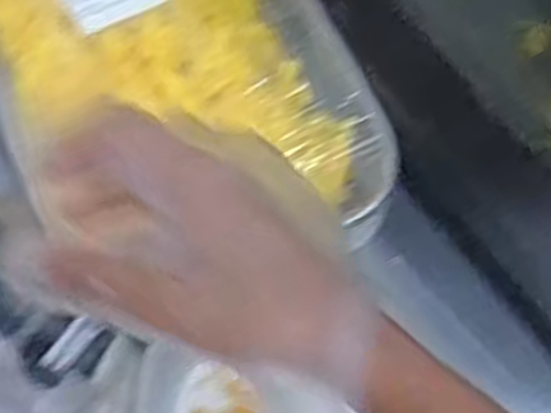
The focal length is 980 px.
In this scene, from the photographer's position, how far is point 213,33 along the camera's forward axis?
0.62 meters

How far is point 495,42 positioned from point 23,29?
0.34 meters

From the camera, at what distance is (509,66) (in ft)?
2.42

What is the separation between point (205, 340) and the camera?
330 millimetres

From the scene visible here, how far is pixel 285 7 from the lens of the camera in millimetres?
668

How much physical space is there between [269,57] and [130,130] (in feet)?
0.94

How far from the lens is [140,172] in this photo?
338mm

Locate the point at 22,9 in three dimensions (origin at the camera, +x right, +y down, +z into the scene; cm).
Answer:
(-16.1, -12.6, 61.2)

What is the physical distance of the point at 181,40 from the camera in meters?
0.62

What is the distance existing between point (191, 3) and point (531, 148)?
23.5 cm

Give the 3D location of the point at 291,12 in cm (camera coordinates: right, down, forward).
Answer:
(0.7, -12.7, 66.7)

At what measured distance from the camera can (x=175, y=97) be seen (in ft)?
1.95

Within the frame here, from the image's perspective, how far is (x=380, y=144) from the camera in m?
0.62

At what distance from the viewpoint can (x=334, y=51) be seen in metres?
0.66

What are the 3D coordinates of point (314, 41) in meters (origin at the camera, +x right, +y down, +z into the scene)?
(0.022, -0.107, 0.665)
